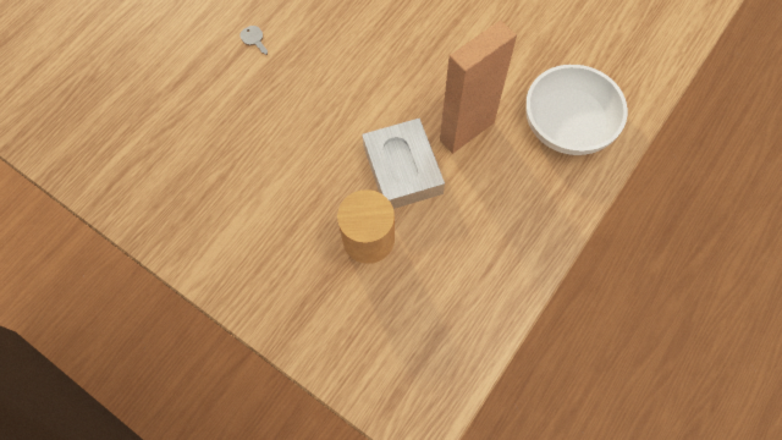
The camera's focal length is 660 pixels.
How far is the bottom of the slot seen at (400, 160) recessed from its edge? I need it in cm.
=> approximately 0.6cm
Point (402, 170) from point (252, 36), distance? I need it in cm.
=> approximately 25.8cm
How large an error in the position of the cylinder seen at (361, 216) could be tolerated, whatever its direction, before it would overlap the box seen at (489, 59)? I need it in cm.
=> approximately 10.6cm
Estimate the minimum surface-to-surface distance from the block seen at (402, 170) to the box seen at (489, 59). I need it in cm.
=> approximately 1.7cm
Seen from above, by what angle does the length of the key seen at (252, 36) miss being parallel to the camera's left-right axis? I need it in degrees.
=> approximately 54 deg
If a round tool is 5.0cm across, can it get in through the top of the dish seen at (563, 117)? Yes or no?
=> yes
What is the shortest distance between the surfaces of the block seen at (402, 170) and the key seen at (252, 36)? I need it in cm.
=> approximately 16.7cm
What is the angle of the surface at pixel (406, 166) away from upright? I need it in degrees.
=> approximately 89 deg
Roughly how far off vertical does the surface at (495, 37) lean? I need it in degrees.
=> approximately 90 deg
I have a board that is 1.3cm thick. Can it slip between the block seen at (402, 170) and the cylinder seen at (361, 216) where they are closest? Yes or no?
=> no
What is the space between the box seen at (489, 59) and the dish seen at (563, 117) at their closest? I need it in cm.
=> approximately 3.1cm
